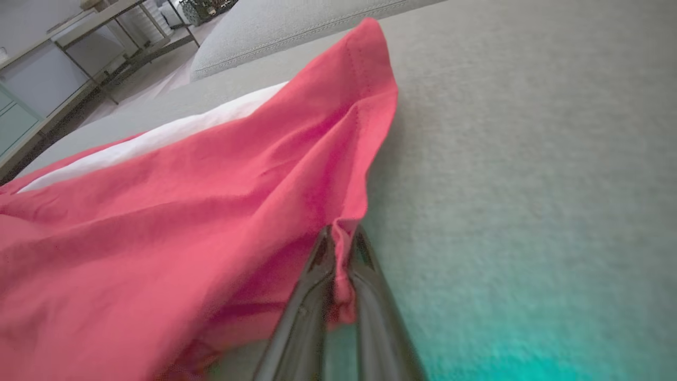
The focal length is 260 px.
Depth estimate for the spot at (357, 141), please. Use centimeters. 11.5
Depth estimate for the spot at (241, 133), please. Use centimeters. 13.1
Depth estimate for the spot at (515, 299), please. Use centimeters. 7.6
Depth estimate for the spot at (496, 313), please. Use centimeters. 7.6
